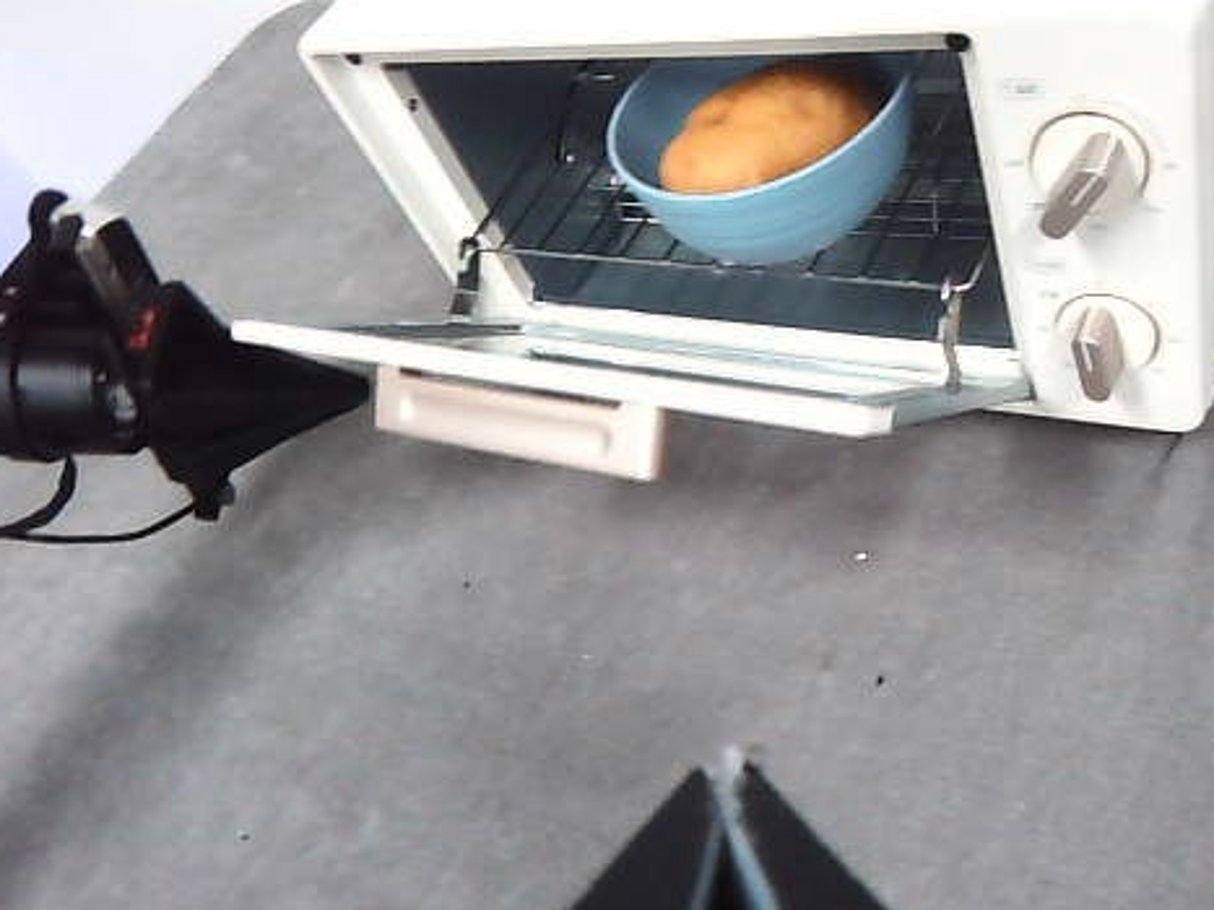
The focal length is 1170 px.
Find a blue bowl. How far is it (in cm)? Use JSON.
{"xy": [762, 180], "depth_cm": 43.4}
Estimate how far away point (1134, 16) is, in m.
0.323
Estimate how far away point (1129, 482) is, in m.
0.483
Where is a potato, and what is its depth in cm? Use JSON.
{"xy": [765, 126], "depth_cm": 43.3}
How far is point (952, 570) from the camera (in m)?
0.486
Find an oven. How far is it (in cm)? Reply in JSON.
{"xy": [1181, 183], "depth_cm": 36.4}
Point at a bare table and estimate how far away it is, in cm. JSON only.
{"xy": [1129, 679], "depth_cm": 43.4}
